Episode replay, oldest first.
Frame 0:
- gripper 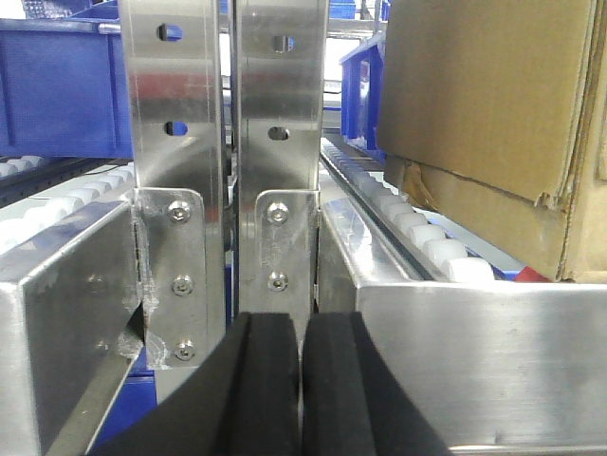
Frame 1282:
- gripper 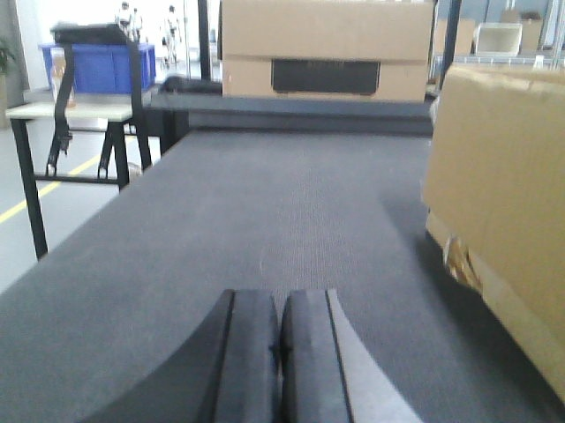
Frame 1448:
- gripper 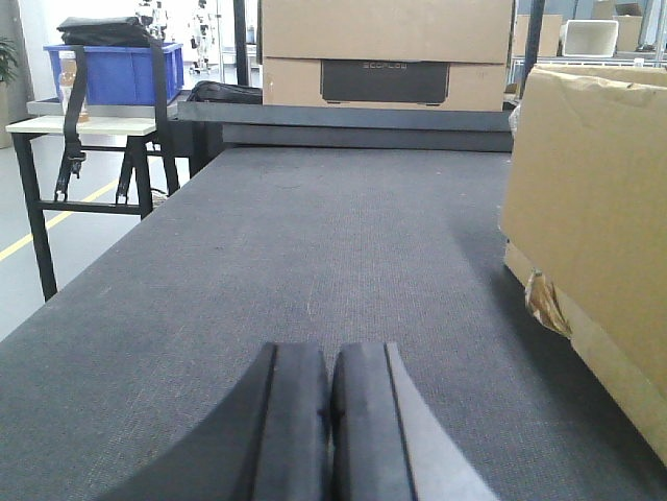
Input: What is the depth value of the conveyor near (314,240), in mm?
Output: Looking through the camera, the conveyor near (314,240) is about 605 mm away.
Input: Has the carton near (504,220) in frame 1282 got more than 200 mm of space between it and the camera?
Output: yes
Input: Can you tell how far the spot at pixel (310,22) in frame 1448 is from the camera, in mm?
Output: The spot at pixel (310,22) in frame 1448 lies at roughly 1044 mm from the camera.
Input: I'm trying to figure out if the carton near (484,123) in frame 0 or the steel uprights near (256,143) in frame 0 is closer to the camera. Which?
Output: Of the carton near (484,123) in frame 0 and the steel uprights near (256,143) in frame 0, the camera is closer to the steel uprights.
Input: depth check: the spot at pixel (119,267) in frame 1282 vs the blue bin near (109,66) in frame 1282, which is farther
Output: For the spot at pixel (119,267) in frame 1282 versus the blue bin near (109,66) in frame 1282, the deeper object is the blue bin near (109,66) in frame 1282.
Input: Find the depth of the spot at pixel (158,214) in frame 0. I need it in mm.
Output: In camera coordinates, the spot at pixel (158,214) in frame 0 has a depth of 273 mm.
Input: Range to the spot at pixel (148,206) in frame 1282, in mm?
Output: The image puts the spot at pixel (148,206) in frame 1282 at a depth of 617 mm.
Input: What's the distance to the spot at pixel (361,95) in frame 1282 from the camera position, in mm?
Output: Relative to the camera, the spot at pixel (361,95) in frame 1282 sits at a depth of 1115 mm.
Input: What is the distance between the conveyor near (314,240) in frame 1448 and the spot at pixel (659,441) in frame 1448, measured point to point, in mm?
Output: Measured in 3D, the distance from the conveyor near (314,240) in frame 1448 to the spot at pixel (659,441) in frame 1448 is 389 mm.
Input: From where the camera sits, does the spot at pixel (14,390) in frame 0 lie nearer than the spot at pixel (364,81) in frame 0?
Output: yes
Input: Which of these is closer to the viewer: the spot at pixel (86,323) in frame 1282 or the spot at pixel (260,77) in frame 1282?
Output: The nearer to the camera, of the spot at pixel (86,323) in frame 1282 and the spot at pixel (260,77) in frame 1282, is the spot at pixel (86,323) in frame 1282.
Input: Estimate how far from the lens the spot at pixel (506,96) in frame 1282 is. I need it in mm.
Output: The spot at pixel (506,96) in frame 1282 has a depth from the camera of 349 mm.
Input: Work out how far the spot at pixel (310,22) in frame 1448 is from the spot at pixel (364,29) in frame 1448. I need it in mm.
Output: The spot at pixel (310,22) in frame 1448 and the spot at pixel (364,29) in frame 1448 sit about 111 mm from each other.
